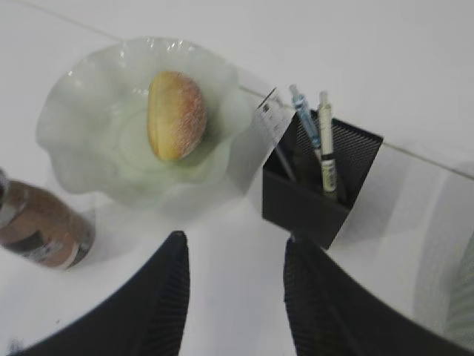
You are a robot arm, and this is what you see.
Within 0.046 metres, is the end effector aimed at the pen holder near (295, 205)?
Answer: nope
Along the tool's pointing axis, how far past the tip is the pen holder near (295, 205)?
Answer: about 156 millimetres
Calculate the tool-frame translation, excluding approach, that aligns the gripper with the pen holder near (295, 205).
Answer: 52 millimetres right; 82 millimetres down
